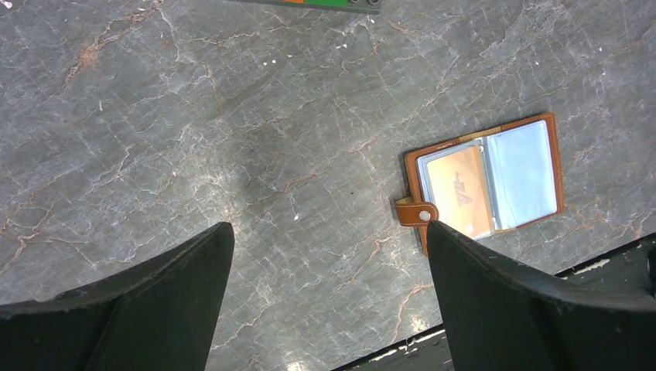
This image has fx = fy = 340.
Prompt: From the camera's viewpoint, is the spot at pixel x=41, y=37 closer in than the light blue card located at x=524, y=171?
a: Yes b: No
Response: a: Yes

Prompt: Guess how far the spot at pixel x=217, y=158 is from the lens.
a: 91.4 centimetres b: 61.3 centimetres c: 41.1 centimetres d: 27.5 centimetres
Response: d: 27.5 centimetres

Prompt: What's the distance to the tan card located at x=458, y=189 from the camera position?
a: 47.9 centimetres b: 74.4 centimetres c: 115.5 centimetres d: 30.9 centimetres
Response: d: 30.9 centimetres

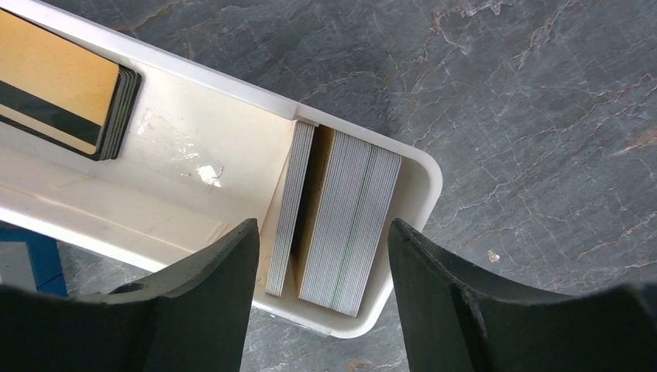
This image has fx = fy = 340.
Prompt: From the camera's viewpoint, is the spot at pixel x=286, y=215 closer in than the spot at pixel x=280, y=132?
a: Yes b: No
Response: a: Yes

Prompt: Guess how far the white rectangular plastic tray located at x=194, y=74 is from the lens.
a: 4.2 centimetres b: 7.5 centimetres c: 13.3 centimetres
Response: c: 13.3 centimetres

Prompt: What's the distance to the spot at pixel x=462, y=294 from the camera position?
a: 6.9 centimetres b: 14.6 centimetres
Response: a: 6.9 centimetres

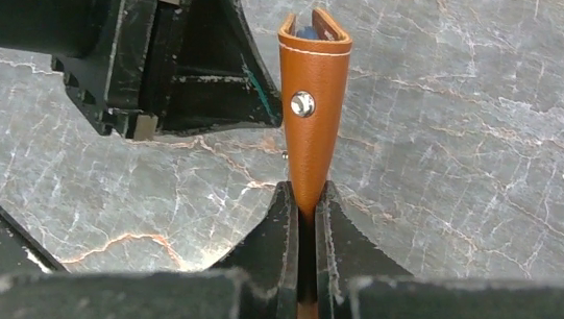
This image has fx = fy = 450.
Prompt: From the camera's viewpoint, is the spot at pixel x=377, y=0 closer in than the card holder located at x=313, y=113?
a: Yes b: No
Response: b: No

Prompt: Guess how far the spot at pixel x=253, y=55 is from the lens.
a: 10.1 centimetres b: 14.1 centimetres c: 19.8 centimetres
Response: c: 19.8 centimetres

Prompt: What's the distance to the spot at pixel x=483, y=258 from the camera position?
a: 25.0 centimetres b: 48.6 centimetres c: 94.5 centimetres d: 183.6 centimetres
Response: a: 25.0 centimetres

